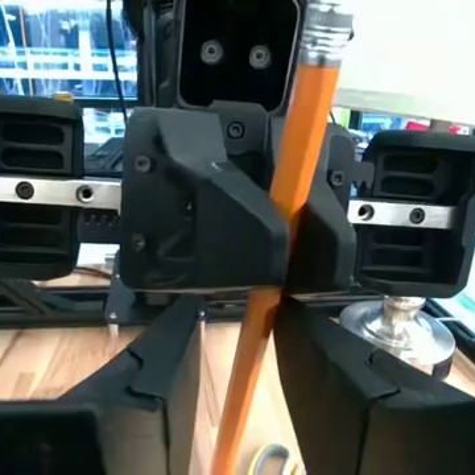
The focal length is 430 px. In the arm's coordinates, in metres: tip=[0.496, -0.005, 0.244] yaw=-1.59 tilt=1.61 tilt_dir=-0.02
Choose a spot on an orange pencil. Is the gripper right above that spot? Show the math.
Orange pencil: at (327, 28)
Going straight down, the gripper lands at: (244, 313)
Error right in the picture: about 0.009 m
Error up in the picture: about -0.011 m, after correcting for the viewing angle (in raw pixels, the point is above the landing spot)
Picture right, in the arm's axes = (cos(yaw), sin(yaw)) = (cos(-1.59), sin(-1.59)) = (-0.019, -1.000)
Picture up, in the arm's axes = (-sin(yaw), cos(yaw)) = (1.000, -0.019)
Move = error right * picture right + error up * picture up = 0.009 * (-0.019, -1.000) + (-0.011) * (1.000, -0.019) = (-0.011, -0.009) m
New position = tip + move = (0.496, -0.005) + (-0.011, -0.009) = (0.485, -0.014) m
Length of the move = sqrt((-0.011)^2 + (-0.009)^2) = 0.014 m
Lined up (within 0.02 m)? 0.014 < 0.02, so yes
